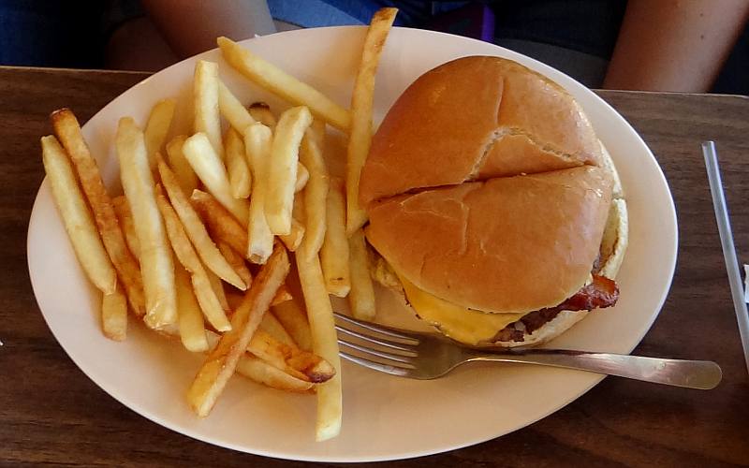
**how wide the pile of french fries at (x=228, y=226) is? [cm] Roughly is fine.**
13 cm

**Tell me the width of the french fry at (x=364, y=113) in the real world. [cm] Roughly is fine.**
1 cm

**The french fry at (x=364, y=113), length end to end? [cm] Roughly is fine.**
11 cm

**Any idea how wide the hamburger bun at (x=491, y=200) is? [cm] Roughly is fine.**
12 cm

**Let me know the length of the metal fork at (x=453, y=355). [cm] Roughly is fine.**
18 cm

